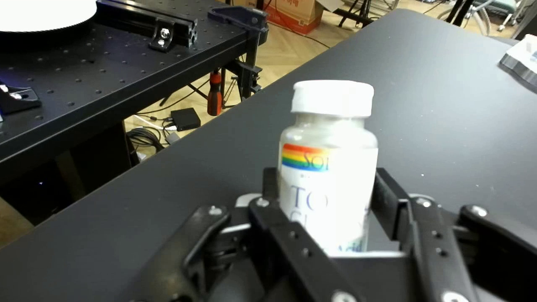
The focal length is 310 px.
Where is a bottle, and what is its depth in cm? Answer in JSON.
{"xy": [329, 149], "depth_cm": 14.0}
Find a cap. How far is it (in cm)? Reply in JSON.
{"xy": [325, 97], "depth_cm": 14.2}
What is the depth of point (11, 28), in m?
0.314
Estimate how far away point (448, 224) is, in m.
0.116
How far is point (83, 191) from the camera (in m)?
0.434
